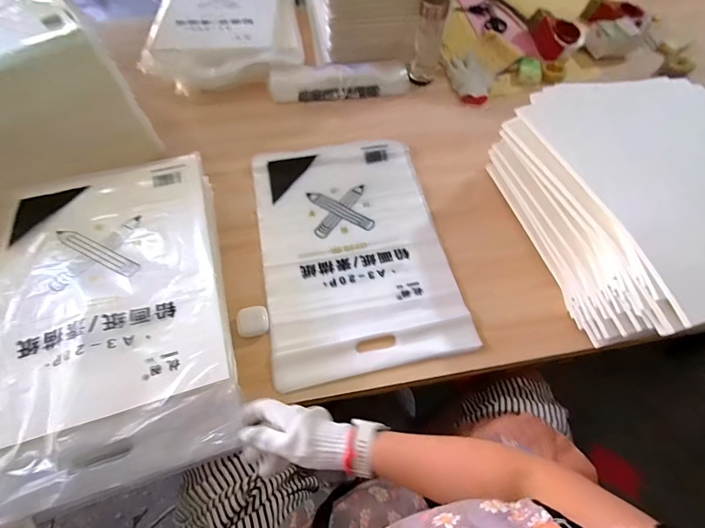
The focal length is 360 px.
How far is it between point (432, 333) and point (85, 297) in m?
0.513

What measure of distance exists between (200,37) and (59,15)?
388 mm

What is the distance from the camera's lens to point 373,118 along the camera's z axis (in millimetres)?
939

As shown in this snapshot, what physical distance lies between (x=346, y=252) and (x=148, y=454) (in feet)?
1.372

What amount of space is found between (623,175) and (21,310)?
1062mm

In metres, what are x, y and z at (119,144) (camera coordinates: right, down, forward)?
(-0.469, -0.240, 0.730)

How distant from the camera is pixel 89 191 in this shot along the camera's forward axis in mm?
623

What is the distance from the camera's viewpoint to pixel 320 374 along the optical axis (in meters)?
0.570

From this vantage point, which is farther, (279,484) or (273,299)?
(273,299)

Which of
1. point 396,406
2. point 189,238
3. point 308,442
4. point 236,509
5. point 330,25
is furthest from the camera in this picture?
point 396,406

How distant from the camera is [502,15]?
3.595 ft

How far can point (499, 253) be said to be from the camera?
69.7 cm

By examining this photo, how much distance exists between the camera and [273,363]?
0.568m

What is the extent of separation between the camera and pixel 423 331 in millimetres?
598

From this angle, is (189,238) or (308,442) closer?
(308,442)

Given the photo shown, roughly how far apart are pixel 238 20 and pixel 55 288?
84.1 centimetres

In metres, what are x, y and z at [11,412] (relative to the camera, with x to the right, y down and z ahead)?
(-0.407, 0.177, 0.435)

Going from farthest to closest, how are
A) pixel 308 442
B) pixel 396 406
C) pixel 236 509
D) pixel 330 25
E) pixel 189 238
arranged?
pixel 396 406 → pixel 330 25 → pixel 189 238 → pixel 236 509 → pixel 308 442

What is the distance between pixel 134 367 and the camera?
1.508ft

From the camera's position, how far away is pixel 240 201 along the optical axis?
772 mm

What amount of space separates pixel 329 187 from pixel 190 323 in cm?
39.6

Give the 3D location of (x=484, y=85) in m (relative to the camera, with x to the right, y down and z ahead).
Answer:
(0.343, -0.465, 0.946)

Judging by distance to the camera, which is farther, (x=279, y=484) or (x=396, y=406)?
(x=396, y=406)
